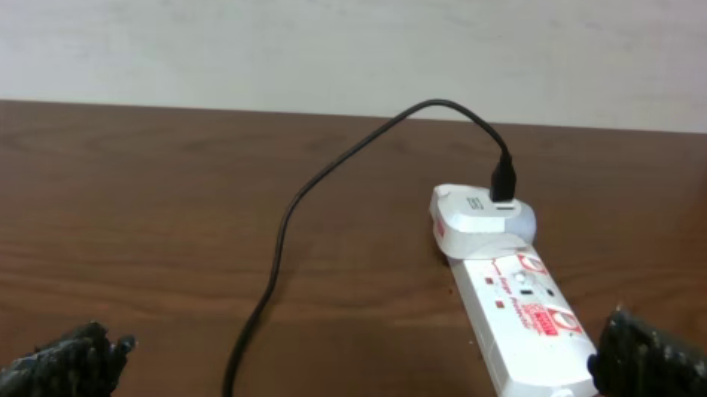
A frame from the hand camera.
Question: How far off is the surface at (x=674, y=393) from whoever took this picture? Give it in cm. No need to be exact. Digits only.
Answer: 7

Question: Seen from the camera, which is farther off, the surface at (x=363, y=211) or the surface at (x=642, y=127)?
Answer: surface at (x=642, y=127)

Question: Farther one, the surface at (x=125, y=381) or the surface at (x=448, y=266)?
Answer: surface at (x=448, y=266)

